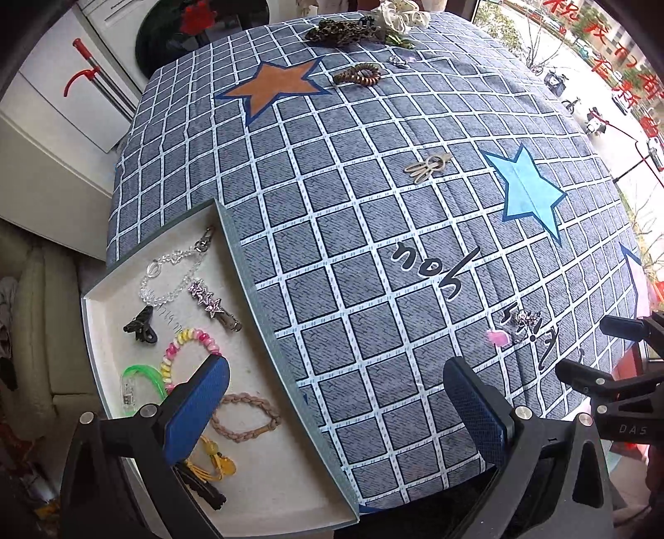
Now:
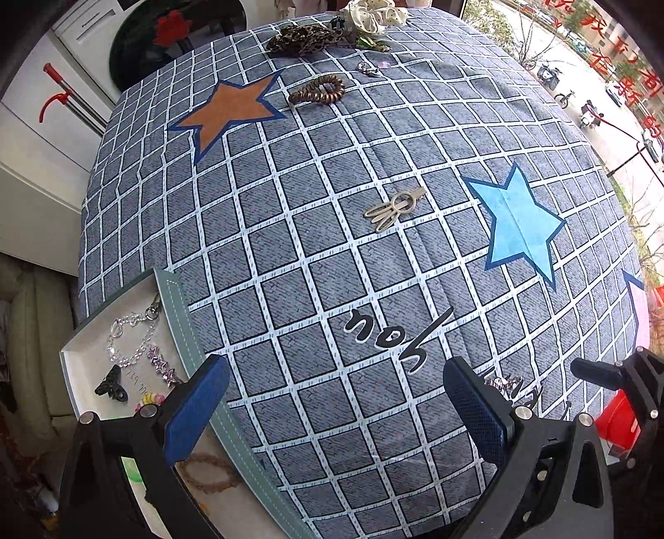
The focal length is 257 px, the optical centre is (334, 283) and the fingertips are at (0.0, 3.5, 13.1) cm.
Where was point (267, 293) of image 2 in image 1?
[322, 227]
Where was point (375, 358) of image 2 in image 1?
[419, 285]
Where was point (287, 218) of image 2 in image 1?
[339, 168]
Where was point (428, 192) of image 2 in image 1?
[453, 158]
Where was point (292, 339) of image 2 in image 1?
[345, 266]
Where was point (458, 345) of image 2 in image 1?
[486, 279]
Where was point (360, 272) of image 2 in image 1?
[403, 213]
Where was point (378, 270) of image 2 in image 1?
[418, 212]
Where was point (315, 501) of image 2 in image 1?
[357, 441]
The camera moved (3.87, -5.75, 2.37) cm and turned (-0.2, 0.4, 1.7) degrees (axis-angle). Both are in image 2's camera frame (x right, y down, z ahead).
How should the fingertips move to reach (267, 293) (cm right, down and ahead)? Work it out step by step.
Match in image 1: (322, 227)
Lens distortion: small
With the camera's turn undone = (322, 227) rotated by (0.2, -0.4, -1.7) degrees = (319, 226)
Disparity in y = 226 - 293 = -67 px
Pixels from centre = 226 - 283 = -57 px
Depth = (focal length · move down - pixels from centre · move ahead) / disparity = (257 · (-5.75) - (-57) · 2.37) / (-67) = (-1477.75 - (-135.09)) / (-67) = -1342.66 / (-67) = 20.0 cm
Right of the camera ≈ -5.4 cm
Down from the camera ≈ 0.8 cm
Offset = (right, down, depth) - fingertips = (-5.4, 0.8, 20.0) - (0.0, 3.5, 13.1) = (-5.4, -2.7, 6.9) cm
Between the fingers? no
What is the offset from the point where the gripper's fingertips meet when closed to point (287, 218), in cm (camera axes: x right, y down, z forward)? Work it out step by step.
Match in image 1: (339, 168)
Lens distortion: too large to triangulate
Depth ≈ 20.6 cm
Right of the camera ≈ -3.9 cm
Down from the camera ≈ -5.4 cm
Offset = (right, down, depth) - fingertips = (-3.9, -5.4, 20.6) - (0.0, 3.5, 13.1) = (-3.9, -8.9, 7.5) cm
Between the fingers? no
